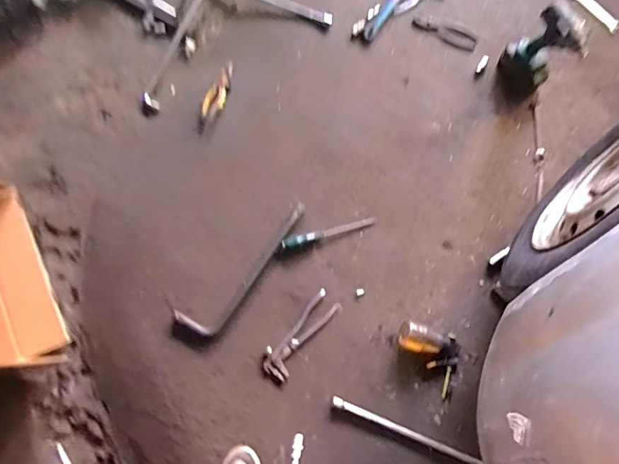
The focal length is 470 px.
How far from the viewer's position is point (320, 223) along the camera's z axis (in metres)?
1.245

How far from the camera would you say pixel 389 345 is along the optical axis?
119.0 centimetres

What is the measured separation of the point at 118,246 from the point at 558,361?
1.146 metres

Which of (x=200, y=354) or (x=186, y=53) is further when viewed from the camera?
(x=186, y=53)

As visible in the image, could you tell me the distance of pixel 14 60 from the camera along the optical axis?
4.103ft

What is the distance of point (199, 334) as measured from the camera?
3.886 ft

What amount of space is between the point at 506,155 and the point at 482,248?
0.282 meters

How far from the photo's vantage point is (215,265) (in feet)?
4.192

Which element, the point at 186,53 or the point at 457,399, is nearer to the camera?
the point at 457,399

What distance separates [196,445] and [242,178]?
70.5 centimetres

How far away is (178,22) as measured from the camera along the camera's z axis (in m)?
1.382

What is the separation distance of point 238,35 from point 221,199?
0.527m

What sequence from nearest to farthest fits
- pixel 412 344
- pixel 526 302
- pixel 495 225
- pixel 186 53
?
pixel 526 302 < pixel 412 344 < pixel 495 225 < pixel 186 53

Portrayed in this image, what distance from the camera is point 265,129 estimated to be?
1322 millimetres

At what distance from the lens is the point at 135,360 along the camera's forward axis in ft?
3.967

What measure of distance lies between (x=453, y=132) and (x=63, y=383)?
49.27 inches

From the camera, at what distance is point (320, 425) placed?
115.2cm

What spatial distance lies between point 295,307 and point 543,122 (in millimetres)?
882

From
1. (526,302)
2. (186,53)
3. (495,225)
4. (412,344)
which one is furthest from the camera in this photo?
(186,53)

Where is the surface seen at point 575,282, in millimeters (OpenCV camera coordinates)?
(307, 59, 526)

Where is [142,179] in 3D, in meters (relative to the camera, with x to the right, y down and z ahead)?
(-0.475, -0.150, 1.357)

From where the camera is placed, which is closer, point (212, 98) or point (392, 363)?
point (392, 363)

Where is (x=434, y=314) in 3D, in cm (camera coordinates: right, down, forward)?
(33.0, 21.7, 121.8)
